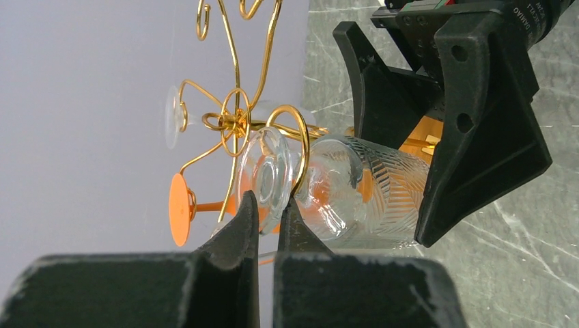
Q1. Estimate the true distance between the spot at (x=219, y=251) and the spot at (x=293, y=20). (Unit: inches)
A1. roughly 27.3 in

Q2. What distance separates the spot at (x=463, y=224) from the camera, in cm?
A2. roughly 39.8 cm

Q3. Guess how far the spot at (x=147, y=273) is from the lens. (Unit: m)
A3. roughly 0.033 m

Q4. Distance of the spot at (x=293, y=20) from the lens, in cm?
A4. roughly 67.3 cm

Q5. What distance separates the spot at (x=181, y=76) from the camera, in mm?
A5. roughly 551 mm

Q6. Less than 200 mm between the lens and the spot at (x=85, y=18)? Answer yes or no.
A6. no

